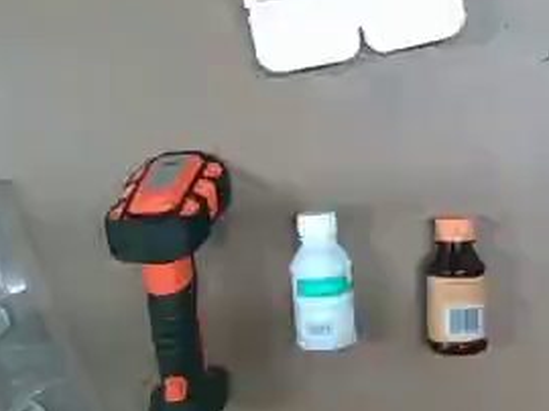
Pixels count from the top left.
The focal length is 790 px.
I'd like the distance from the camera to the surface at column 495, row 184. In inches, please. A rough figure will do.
~22 in
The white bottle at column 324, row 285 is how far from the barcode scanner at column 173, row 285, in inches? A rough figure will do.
~4 in
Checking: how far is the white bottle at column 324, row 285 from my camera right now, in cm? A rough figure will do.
~56 cm
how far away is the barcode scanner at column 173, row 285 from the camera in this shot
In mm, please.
~549 mm
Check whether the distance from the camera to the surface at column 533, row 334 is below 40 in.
Yep
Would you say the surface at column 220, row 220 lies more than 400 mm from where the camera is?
Yep
